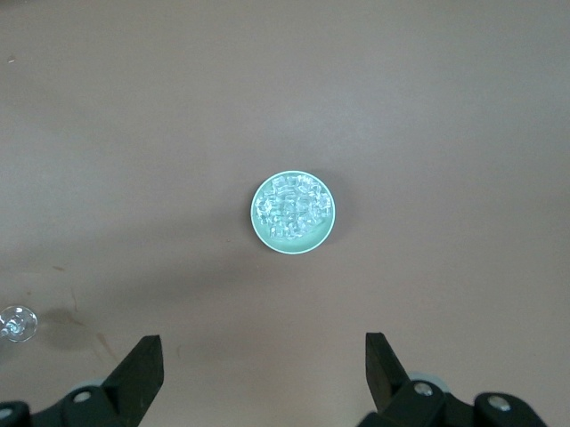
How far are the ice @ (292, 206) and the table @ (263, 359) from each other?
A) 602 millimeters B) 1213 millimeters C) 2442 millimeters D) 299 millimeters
D
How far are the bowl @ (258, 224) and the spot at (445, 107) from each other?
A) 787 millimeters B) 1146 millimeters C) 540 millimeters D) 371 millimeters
D
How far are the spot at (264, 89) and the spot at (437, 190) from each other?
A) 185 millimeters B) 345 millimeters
B
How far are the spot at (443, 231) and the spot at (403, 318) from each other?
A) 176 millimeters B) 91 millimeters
A
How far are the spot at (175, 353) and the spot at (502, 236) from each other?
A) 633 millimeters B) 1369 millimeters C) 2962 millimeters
A
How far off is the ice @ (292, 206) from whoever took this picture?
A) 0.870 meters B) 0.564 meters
B
